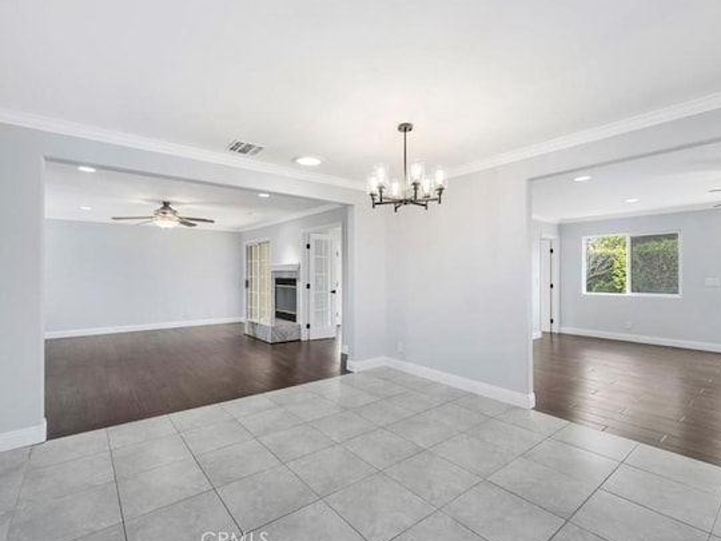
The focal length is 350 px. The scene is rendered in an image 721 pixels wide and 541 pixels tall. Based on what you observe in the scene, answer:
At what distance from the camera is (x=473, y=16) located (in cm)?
174

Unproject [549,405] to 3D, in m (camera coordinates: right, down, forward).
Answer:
(1.93, 1.39, 3.73)

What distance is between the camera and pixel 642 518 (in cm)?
208

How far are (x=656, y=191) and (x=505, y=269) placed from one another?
3609 millimetres

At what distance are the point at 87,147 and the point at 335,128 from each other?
2.16m

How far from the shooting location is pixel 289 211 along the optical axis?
7084 mm

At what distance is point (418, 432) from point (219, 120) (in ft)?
10.2

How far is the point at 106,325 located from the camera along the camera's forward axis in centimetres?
756

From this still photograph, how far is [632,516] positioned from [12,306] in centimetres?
445

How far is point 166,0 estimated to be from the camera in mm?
1556

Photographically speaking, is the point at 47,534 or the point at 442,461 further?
the point at 442,461

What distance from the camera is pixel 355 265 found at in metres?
4.79

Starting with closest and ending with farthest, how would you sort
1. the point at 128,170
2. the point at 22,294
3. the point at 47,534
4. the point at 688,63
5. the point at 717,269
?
the point at 47,534 < the point at 688,63 < the point at 22,294 < the point at 128,170 < the point at 717,269

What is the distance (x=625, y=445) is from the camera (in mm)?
2935

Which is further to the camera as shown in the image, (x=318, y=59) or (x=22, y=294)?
(x=22, y=294)

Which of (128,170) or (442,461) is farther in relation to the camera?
(128,170)

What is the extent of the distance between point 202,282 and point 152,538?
7.90 meters

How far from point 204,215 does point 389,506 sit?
696 cm

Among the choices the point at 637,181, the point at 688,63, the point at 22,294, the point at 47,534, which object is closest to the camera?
the point at 47,534

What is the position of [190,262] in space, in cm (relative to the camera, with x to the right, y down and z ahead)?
(-441, -21, 878)

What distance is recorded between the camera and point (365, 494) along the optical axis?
2200 millimetres

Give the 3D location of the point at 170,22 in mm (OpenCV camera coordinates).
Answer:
(-962, -1251, 1693)

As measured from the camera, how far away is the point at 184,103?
251cm
